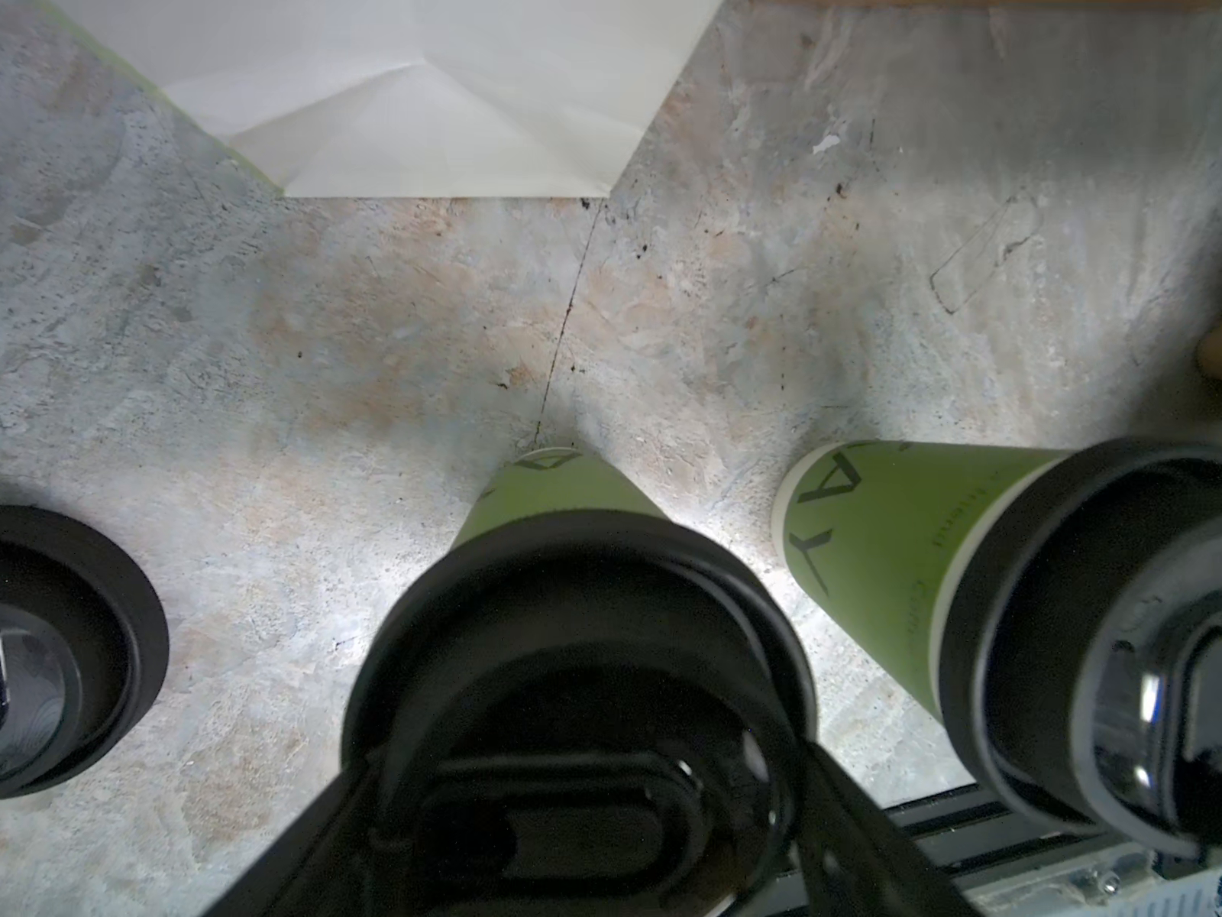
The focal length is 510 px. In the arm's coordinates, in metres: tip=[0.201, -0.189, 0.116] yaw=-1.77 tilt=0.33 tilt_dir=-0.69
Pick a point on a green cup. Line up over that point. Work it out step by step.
Green cup: pixel (883, 510)
Going straight down, the gripper lands at: (579, 769)
Offset right in the picture ≈ 0.098 m
Offset up in the picture ≈ 0.029 m
Picture right, in the arm's axes = (cos(yaw), sin(yaw)) = (cos(-1.77), sin(-1.77)) = (-0.198, -0.980)
Picture up, in the arm's axes = (-sin(yaw), cos(yaw)) = (0.980, -0.198)
Move = offset right · picture right + offset up · picture up = 0.098 · (-0.198, -0.980) + 0.029 · (0.980, -0.198) = (0.009, -0.102) m
New position = tip + move = (0.201, -0.189) + (0.009, -0.102) = (0.210, -0.291) m
Length of the move = √(0.009² + (-0.102)²) = 0.102 m
Lined up before moving (within 0.02 m)? 0.102 ≥ 0.02, so no
